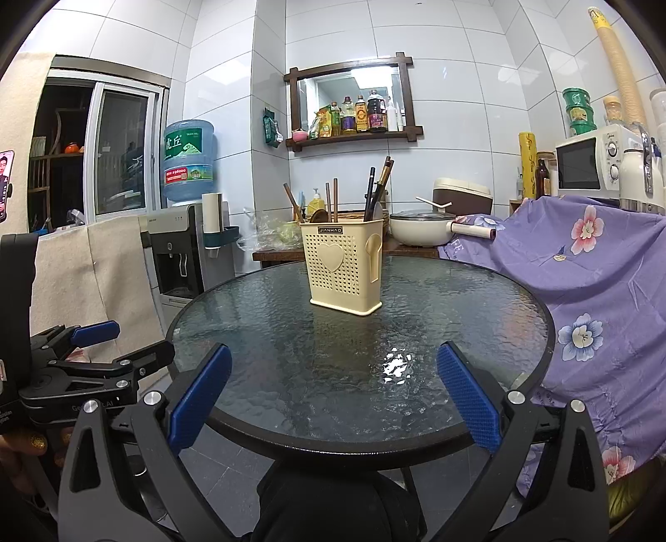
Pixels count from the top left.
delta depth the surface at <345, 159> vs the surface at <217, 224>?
37.4 cm
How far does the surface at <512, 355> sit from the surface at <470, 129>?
134.0 cm
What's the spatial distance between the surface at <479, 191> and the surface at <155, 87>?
178.4 cm
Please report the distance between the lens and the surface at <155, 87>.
87.9 cm
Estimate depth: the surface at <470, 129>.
111.7 cm
